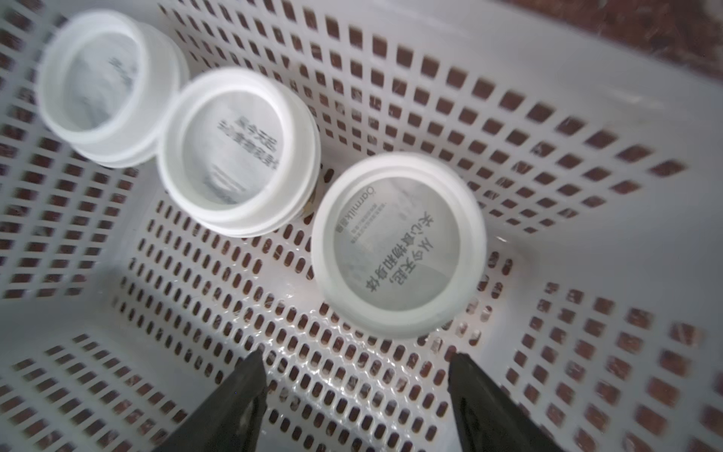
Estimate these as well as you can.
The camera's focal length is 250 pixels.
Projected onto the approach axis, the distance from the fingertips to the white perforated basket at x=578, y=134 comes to 3.1 centimetres.
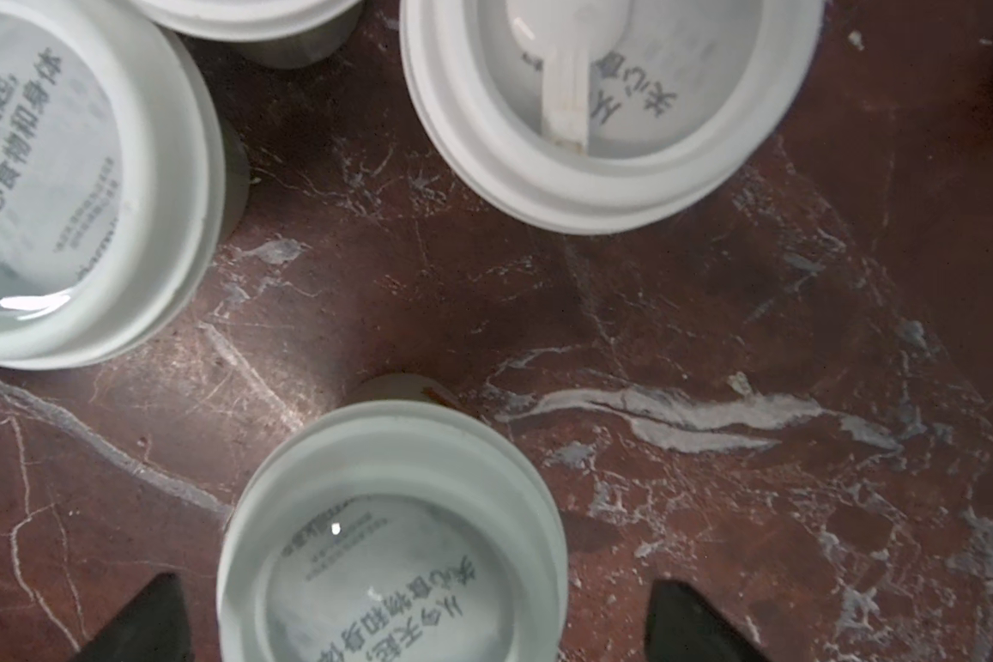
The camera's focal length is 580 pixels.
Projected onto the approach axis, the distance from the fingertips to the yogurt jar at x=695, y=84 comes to 4.5 centimetres.
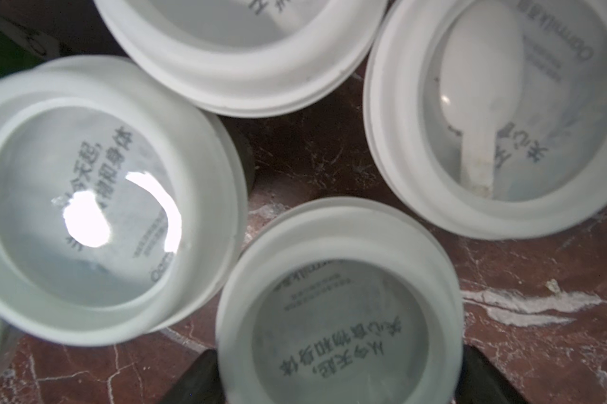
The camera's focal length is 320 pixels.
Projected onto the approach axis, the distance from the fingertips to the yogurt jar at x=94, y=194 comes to 1.5 centimetres.
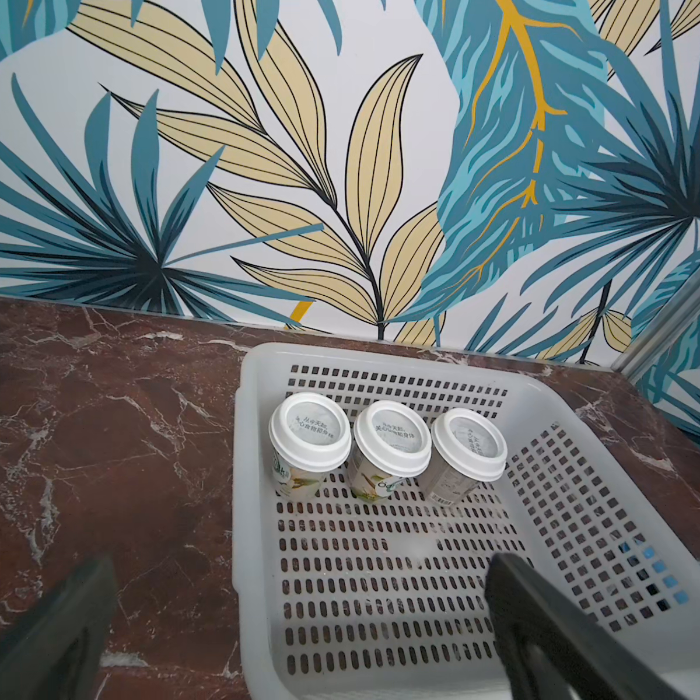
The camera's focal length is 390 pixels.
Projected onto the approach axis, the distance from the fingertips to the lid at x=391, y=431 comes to 23.2 centimetres.
